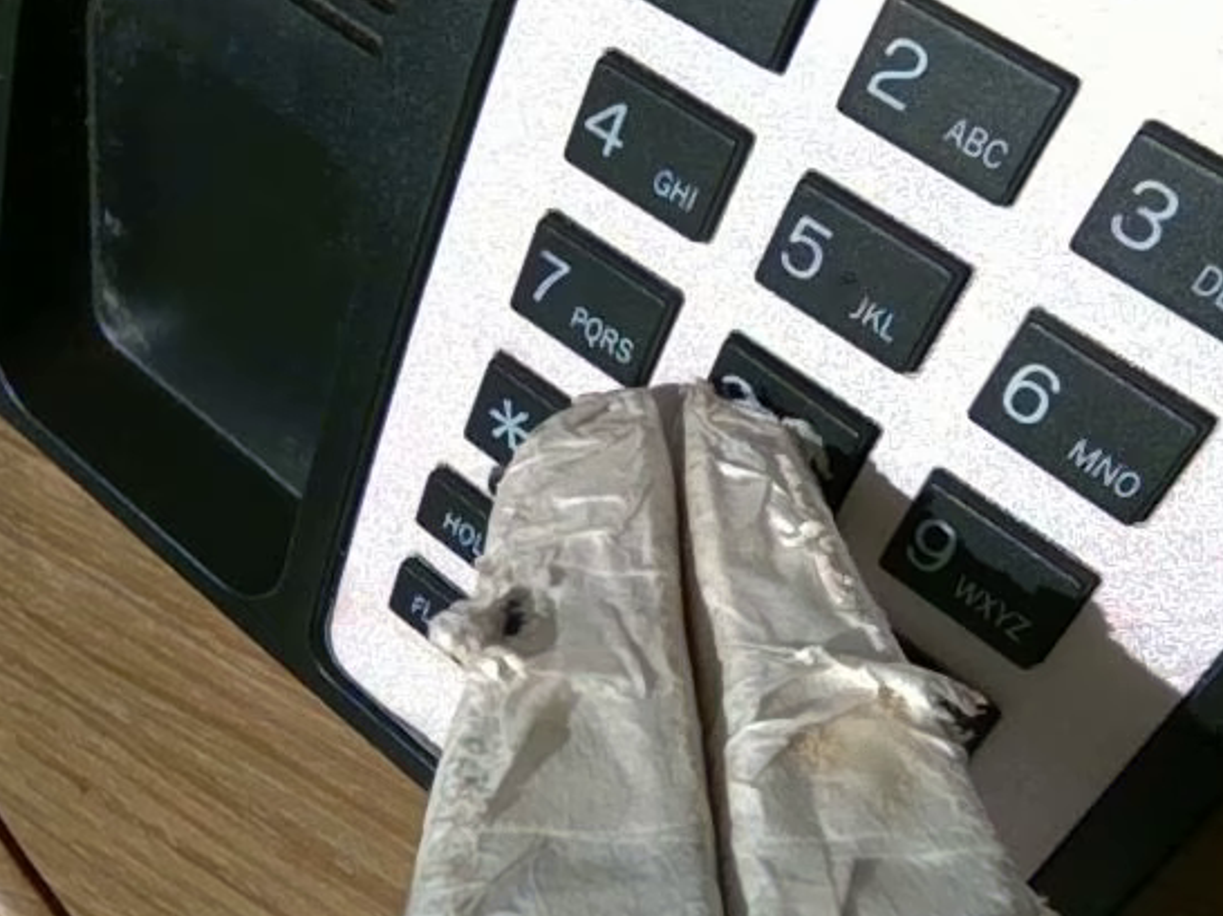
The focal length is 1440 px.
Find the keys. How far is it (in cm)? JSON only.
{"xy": [957, 97], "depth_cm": 10.0}
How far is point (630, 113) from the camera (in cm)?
11.5
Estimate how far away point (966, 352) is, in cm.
10.7
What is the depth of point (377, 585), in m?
0.151
